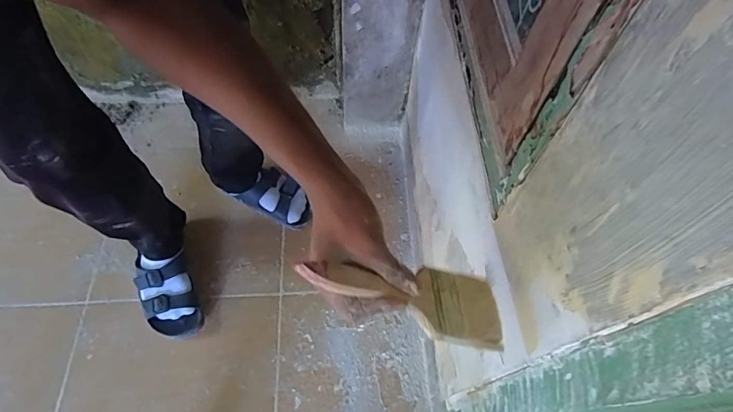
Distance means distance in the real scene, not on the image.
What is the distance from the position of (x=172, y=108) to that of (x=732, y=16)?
115.0cm

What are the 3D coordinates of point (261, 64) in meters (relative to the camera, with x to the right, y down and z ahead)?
(-0.089, -0.121, 0.352)

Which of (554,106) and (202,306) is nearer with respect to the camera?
(554,106)

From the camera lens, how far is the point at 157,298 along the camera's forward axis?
0.811 metres

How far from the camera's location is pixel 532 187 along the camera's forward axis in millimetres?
364

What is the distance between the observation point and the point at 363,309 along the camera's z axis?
1.084 ft

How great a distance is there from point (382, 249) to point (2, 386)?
0.928 meters

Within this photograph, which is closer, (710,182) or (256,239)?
(710,182)

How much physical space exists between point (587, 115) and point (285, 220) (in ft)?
2.396

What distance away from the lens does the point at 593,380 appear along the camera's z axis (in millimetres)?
284

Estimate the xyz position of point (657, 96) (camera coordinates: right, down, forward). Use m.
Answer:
(0.153, -0.058, 0.218)

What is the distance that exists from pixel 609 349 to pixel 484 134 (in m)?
0.286

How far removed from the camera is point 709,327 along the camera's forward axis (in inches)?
7.56

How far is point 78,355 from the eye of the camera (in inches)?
31.42

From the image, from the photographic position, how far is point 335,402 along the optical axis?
771 mm

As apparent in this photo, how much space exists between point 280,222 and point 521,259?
64.1 centimetres

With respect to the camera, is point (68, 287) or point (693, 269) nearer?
point (693, 269)

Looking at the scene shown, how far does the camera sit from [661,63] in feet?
0.707

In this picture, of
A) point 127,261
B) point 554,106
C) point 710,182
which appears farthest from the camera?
point 127,261

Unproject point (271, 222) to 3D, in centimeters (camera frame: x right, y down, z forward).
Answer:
(-21.5, 3.8, 94.1)

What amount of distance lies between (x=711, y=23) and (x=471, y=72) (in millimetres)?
363

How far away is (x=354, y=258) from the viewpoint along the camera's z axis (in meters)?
0.332

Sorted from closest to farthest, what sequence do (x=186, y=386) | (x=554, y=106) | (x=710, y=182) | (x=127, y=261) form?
(x=710, y=182), (x=554, y=106), (x=186, y=386), (x=127, y=261)
